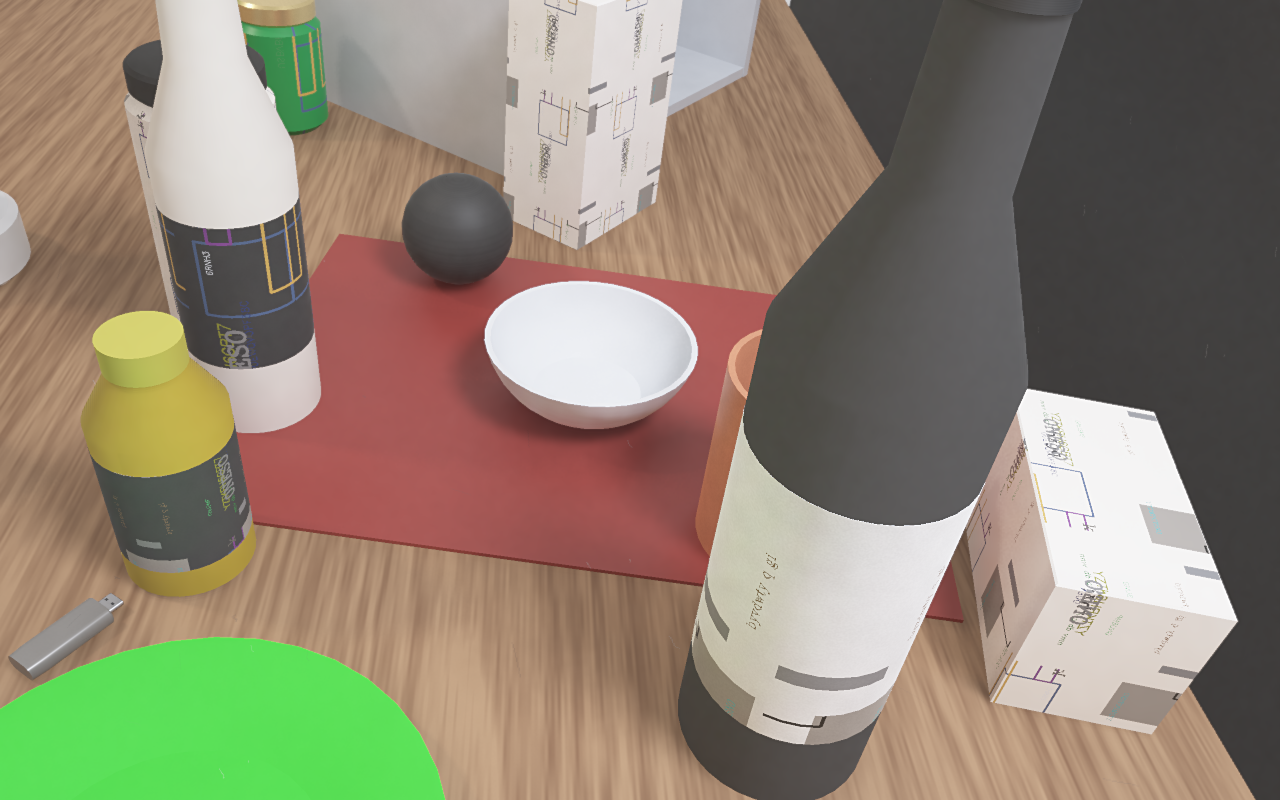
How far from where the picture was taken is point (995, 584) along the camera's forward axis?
0.44m

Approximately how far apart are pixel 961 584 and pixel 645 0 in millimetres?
388

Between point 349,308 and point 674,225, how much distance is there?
9.59 inches

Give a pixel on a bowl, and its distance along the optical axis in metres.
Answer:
[590, 352], 0.567 metres

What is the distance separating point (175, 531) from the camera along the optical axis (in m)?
0.39

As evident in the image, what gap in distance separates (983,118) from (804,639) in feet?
0.55

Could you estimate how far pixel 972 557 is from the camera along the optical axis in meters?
0.48

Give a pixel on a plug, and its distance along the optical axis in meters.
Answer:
(64, 636), 0.385 meters

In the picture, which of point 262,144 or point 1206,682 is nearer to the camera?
point 262,144

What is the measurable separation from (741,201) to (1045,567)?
17.04 inches

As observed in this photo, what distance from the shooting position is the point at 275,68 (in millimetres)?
714

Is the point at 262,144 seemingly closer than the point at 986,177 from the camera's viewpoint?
No

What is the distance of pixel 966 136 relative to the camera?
232mm

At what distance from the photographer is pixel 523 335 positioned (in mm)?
551

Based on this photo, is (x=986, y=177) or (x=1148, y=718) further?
(x=1148, y=718)

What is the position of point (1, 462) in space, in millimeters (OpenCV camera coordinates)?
(-297, 29, 463)

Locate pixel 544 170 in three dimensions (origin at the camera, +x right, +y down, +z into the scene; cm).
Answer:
(-6.3, -15.0, 65.1)

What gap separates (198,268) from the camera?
435 mm

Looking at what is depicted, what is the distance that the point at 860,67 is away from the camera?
158.5 centimetres
